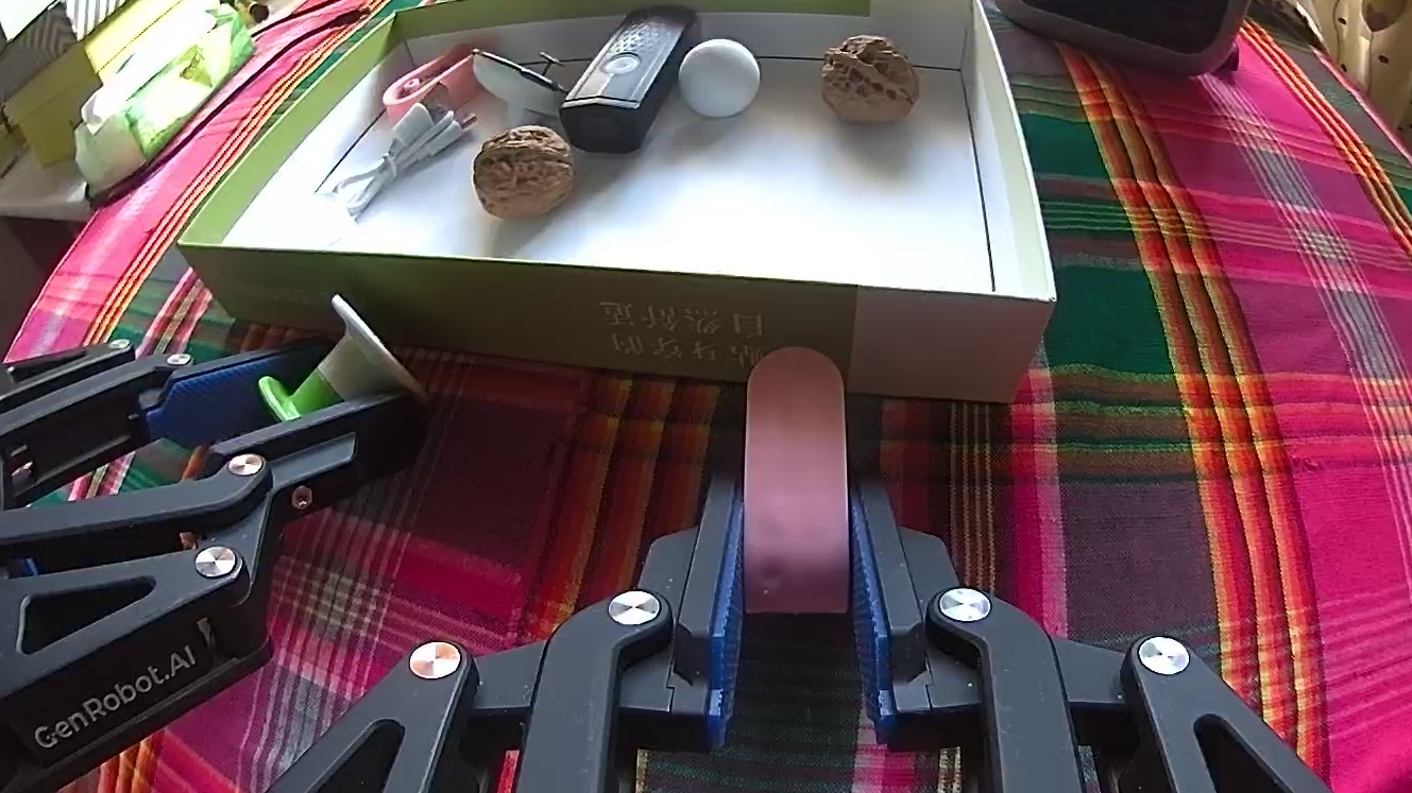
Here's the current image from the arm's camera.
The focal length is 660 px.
Operator: To move the plaid cloth at <1273, 350> farther from the frame's centre, would a right or left pan of the camera help?
Robot: Left.
Operator: To grab the plaid cloth at <1273, 350>, should the gripper move toward the left or right side of the image?
Robot: Right.
